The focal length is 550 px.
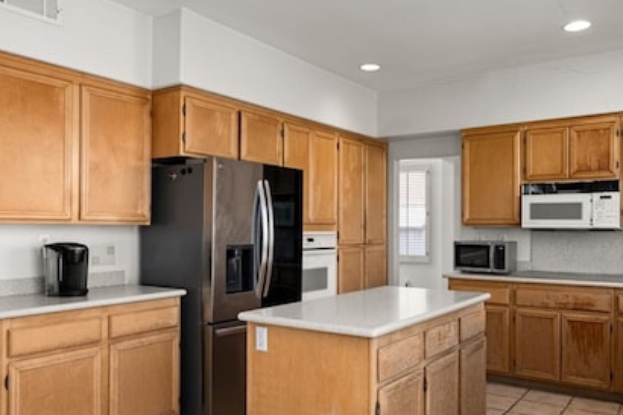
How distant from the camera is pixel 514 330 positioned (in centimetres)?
436

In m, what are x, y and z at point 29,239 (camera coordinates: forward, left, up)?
(3.40, 1.67, -0.19)

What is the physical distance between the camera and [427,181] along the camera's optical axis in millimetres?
5651

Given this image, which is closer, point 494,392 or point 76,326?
point 76,326

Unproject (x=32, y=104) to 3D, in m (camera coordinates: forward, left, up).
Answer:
(3.21, 1.55, 0.57)

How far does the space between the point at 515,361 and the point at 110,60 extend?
12.2 feet

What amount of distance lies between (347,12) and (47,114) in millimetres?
1927

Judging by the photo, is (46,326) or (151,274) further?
(151,274)

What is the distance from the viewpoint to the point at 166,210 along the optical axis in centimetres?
375

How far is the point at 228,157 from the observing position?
4.00 m

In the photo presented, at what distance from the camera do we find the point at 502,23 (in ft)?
12.4

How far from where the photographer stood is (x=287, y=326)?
2404 millimetres

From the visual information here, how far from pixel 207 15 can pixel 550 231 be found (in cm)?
332

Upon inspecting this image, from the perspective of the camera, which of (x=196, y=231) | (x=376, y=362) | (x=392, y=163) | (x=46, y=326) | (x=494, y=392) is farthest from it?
(x=392, y=163)

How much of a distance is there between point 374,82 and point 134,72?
2.40 m

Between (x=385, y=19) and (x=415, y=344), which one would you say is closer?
(x=415, y=344)

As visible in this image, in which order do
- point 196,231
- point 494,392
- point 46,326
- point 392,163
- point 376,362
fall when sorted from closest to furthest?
point 376,362 < point 46,326 < point 196,231 < point 494,392 < point 392,163

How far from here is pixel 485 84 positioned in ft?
16.1

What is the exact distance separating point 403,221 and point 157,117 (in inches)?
117

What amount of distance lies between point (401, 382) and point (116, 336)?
67.2 inches

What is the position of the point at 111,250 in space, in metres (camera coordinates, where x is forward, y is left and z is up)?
(3.80, 1.34, -0.29)

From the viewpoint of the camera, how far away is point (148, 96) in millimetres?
3831

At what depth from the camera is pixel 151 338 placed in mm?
3375
